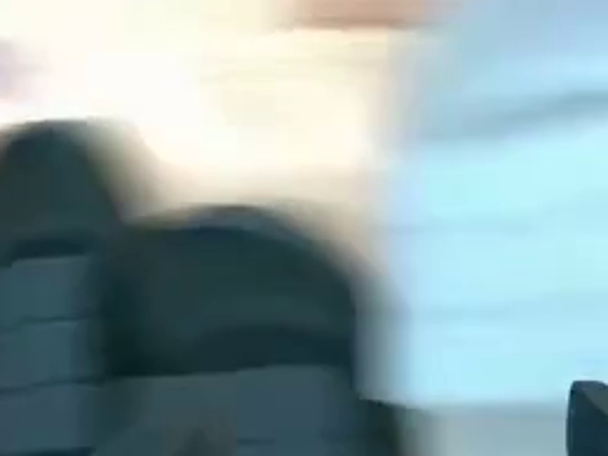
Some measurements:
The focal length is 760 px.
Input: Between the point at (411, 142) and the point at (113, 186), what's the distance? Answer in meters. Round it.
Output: Roughly 0.13 m.
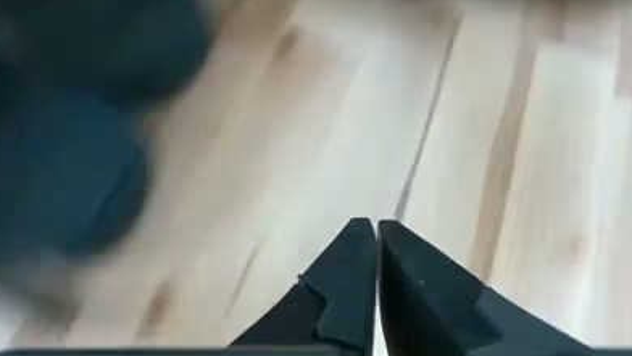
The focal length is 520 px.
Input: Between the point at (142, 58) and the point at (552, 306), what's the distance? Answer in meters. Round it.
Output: Roughly 0.21 m.
